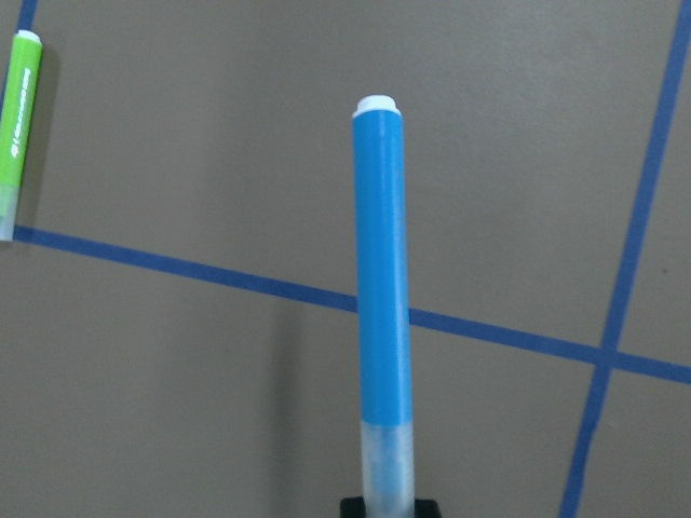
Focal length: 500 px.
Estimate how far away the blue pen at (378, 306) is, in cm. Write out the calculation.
True size ≈ 1.4 cm
Edges: (359, 307), (407, 306)
Size in pixels = √((407 - 359)² + (307 - 306)²) = 48 px
Distance from the camera = focal length · true size / size in pixels = 500 · 1.4 / 48 = 14.6 cm
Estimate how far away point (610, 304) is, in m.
0.291
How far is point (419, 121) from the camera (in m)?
0.302
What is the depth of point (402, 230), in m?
0.145
